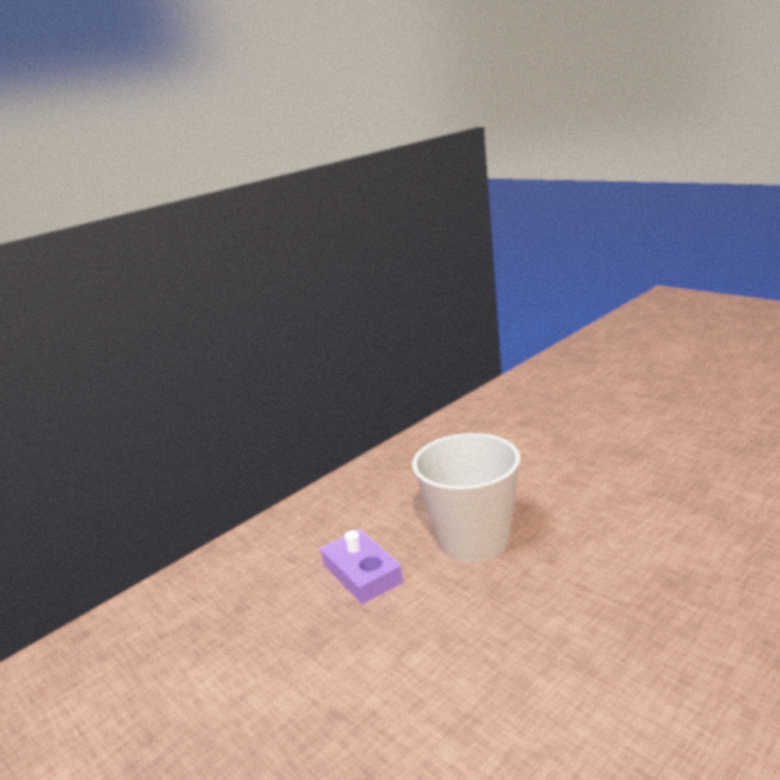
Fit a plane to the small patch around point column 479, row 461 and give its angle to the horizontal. About 80°
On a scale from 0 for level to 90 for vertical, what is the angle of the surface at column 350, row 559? About 1°
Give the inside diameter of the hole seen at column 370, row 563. About 2.0 centimeters
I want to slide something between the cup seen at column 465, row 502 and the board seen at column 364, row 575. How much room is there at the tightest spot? About 4.5 centimeters
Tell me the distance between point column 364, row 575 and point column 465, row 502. About 10.3 centimeters
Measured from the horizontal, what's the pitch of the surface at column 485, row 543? About 81°
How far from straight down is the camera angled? About 66°
